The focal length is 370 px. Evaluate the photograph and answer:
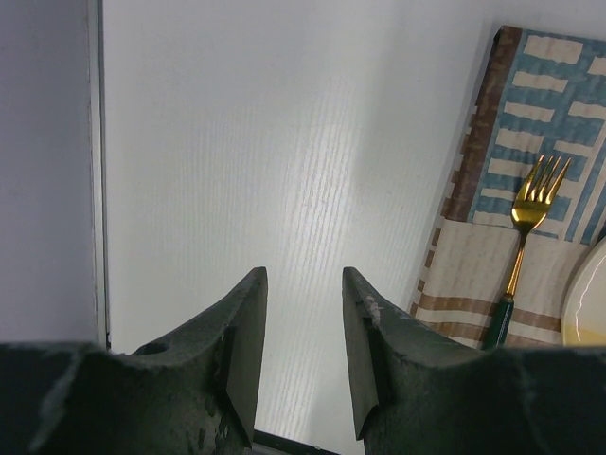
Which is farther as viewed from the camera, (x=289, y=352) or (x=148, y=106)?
(x=289, y=352)

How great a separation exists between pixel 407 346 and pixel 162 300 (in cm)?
33.4

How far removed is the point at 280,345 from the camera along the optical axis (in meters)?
0.347

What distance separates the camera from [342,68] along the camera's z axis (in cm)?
26.4

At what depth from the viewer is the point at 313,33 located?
10.27 inches

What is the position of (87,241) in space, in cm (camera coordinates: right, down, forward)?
(-23.5, 1.5, 38.9)

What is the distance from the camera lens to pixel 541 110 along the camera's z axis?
0.242 m

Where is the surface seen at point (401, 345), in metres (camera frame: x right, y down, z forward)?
(0.019, 0.024, 0.074)

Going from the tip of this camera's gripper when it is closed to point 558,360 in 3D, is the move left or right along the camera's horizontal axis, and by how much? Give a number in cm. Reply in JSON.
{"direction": "right", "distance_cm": 2.5}

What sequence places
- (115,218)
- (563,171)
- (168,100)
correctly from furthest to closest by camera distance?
(115,218) > (168,100) > (563,171)

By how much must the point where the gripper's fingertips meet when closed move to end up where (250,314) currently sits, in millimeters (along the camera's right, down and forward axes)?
(-13, 4, -49)

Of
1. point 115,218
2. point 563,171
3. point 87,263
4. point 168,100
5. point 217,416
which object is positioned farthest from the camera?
point 87,263

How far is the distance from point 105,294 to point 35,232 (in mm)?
102

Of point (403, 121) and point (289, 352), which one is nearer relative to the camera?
point (403, 121)

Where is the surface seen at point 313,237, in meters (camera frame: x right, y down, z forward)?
(0.004, 0.009, 0.308)

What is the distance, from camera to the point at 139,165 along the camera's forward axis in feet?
1.054

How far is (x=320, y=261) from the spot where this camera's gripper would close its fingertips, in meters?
0.164

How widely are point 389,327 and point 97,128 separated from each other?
0.369 m

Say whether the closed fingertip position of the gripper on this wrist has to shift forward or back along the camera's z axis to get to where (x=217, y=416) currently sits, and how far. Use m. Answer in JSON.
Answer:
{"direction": "back", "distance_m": 0.083}

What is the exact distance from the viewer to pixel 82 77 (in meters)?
0.333

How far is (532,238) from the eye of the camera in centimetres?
27.1

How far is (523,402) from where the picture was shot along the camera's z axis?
3.1 cm

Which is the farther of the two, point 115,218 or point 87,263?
point 87,263

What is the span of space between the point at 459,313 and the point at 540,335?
0.213 ft

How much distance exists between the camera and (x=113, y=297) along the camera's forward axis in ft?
1.222

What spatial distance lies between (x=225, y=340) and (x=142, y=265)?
309mm

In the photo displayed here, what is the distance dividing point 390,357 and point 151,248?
1.054 ft
